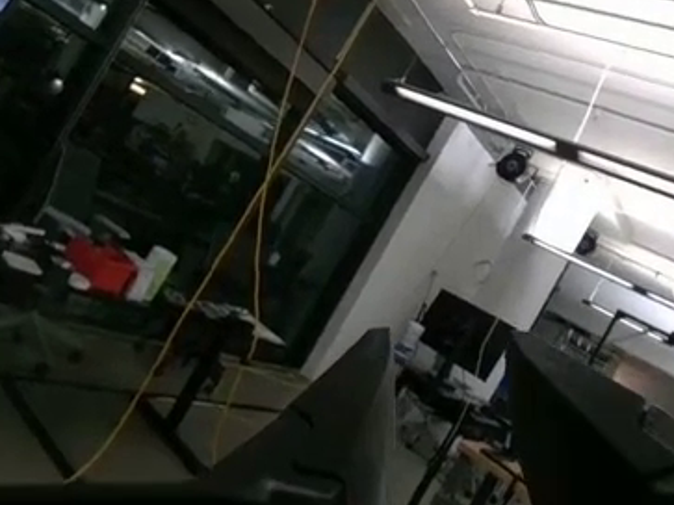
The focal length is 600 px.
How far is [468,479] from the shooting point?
10.466ft

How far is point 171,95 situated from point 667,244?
4066 millimetres

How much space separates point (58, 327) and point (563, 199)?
160.04 inches

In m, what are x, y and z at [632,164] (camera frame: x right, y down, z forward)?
(1.399, -0.419, 2.705)

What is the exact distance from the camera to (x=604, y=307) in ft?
16.285

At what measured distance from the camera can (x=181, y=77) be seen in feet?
12.708

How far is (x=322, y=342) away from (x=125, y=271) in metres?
3.068

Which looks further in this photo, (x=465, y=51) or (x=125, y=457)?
(x=465, y=51)

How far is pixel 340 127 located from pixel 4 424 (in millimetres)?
3146

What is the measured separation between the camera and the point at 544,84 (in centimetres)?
411.7

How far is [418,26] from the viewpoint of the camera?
4.428 meters

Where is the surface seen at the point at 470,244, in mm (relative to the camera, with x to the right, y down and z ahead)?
(1247, -79, 5471)

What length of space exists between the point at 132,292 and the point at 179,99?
1.816 metres

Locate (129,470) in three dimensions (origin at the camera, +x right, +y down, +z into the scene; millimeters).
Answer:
(-936, 993, 2841)

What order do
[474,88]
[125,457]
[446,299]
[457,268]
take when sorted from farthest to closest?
[457,268] > [474,88] > [446,299] > [125,457]

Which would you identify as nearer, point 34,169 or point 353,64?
point 34,169

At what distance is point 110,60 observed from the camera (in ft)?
11.865

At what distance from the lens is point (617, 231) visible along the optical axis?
5.074 metres

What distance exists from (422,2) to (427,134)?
135.2cm

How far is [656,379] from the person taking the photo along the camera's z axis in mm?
4274

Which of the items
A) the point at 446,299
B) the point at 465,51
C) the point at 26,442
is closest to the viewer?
the point at 26,442

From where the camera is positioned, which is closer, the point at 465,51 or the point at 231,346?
the point at 231,346

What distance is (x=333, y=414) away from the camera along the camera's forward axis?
73 mm
